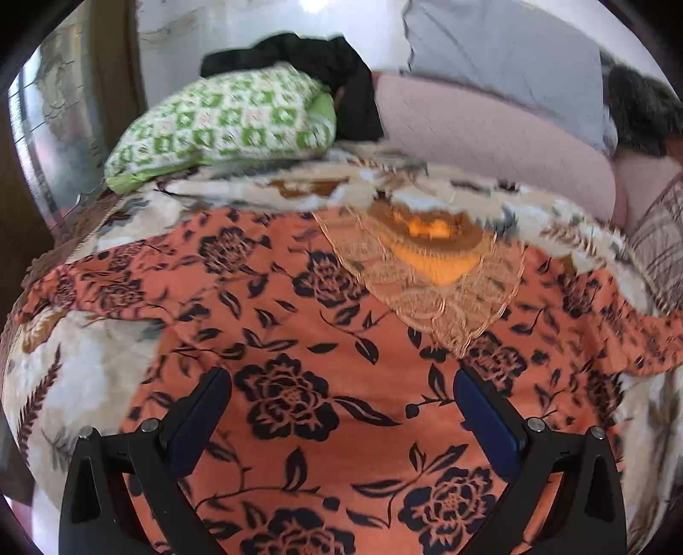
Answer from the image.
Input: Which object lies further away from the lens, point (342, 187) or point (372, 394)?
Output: point (342, 187)
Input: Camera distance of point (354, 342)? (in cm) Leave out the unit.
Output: 21.3
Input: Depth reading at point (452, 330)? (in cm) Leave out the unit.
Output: 22.5
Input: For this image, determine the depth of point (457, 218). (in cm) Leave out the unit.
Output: 33.3
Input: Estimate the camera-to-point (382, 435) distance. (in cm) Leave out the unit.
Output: 16.1
